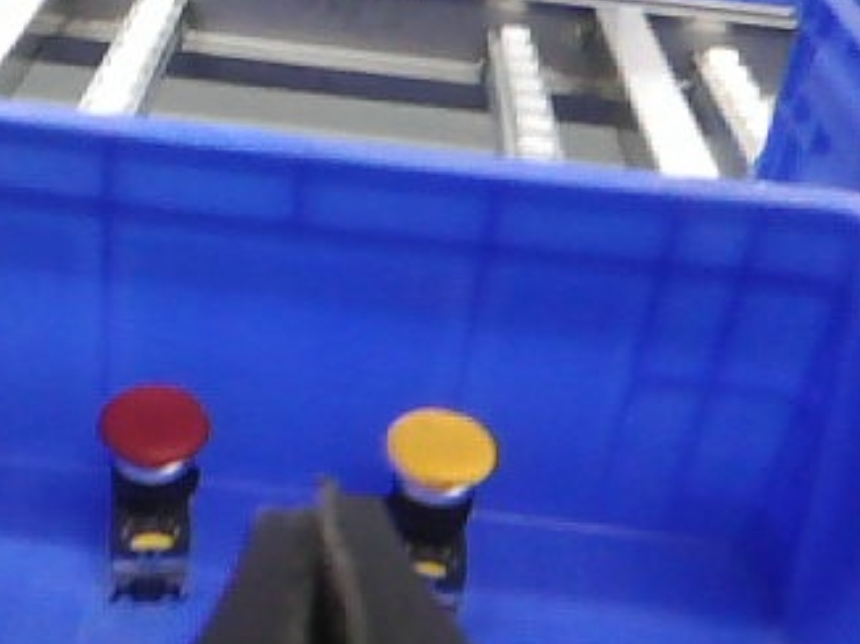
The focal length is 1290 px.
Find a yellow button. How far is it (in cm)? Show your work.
Position in the image: (441, 450)
Edges: (389, 450), (497, 450)
Apparent size = 497 − 389 = 108 px
True size ≈ 3.6 cm
Depth = focal length × true size ÷ apparent size = 1290 × 3.6 ÷ 108 = 43.0 cm
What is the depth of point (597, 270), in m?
0.453
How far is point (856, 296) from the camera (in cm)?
43.8
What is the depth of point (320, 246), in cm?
45.6
